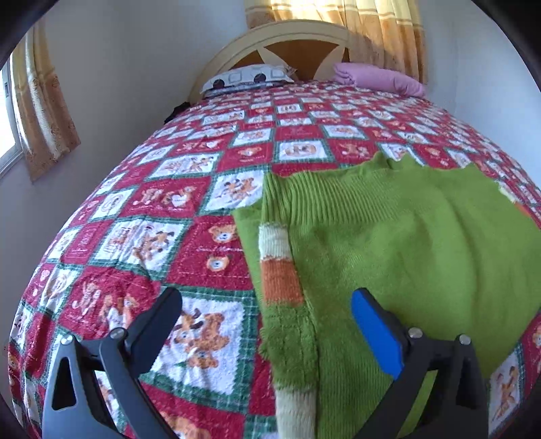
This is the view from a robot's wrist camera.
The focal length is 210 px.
Using depth, how far is pixel 236,180 from pixel 299,222? Reply in plain English.
Roughly 0.145 m in a straight line.
Can you tell how far pixel 358,176 is from the camera? Reply in plain English.
0.231 m.
What's the distance to pixel 395,85 from the camera position? Reply in plain English.
Maybe 0.809 m.
Between pixel 124,203 and pixel 277,339, which is at greater depth? Reply in plain English.
I'd go with pixel 124,203.
How much distance separates the camera from pixel 308,220? Reply in plain English.
I'd say 0.178 m.
What's the distance from my viewpoint to pixel 236,180? Reply in plain English.
Approximately 0.289 m.
Camera distance of pixel 299,222? Reply in plain English.
Estimated at 0.179 m.
